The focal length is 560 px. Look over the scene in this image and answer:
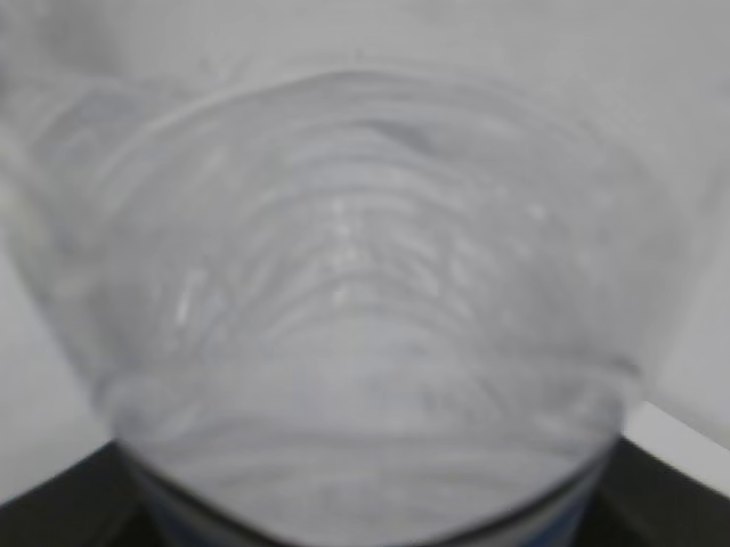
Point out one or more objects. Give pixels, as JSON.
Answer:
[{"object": "bottle", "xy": [365, 318]}]

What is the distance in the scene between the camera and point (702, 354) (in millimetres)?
394
